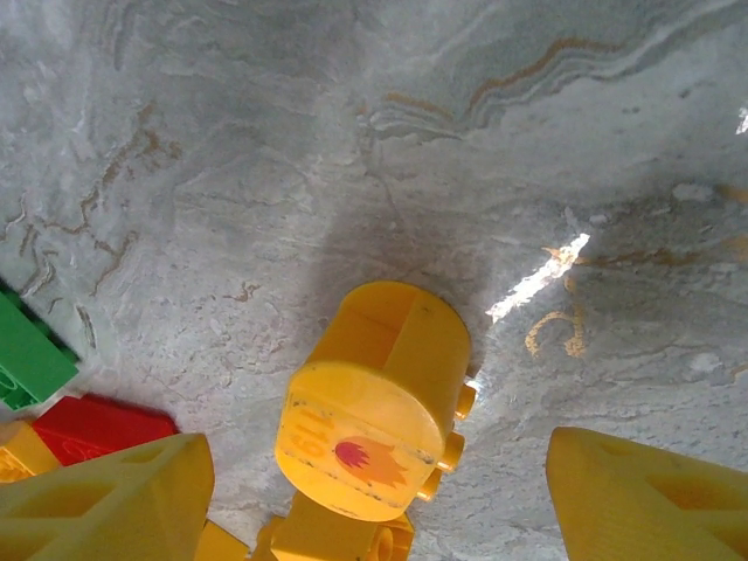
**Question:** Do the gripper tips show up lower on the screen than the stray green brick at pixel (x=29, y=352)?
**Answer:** Yes.

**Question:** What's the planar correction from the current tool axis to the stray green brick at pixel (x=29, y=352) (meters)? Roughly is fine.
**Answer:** Left: 0.14 meters, down: 0.03 meters.

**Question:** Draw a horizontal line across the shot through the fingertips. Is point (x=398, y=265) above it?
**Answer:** Yes.

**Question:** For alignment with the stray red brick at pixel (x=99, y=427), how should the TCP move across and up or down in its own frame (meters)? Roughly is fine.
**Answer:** Left: 0.12 meters, down: 0.07 meters.

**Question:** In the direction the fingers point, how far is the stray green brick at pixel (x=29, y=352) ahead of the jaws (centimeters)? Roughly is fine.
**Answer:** 9 centimeters.

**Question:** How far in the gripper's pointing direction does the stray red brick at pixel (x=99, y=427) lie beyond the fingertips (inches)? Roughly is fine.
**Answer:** 3 inches.

